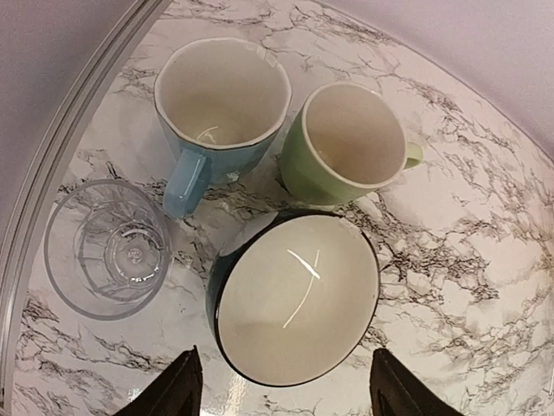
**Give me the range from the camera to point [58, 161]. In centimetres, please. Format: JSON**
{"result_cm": 22.8}

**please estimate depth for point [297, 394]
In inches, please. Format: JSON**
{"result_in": 9.5}

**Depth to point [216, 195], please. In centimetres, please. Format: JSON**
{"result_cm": 25.9}

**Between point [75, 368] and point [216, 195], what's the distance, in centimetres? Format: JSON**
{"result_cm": 21.5}

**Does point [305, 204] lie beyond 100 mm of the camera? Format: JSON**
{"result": true}

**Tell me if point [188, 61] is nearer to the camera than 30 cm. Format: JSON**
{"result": true}

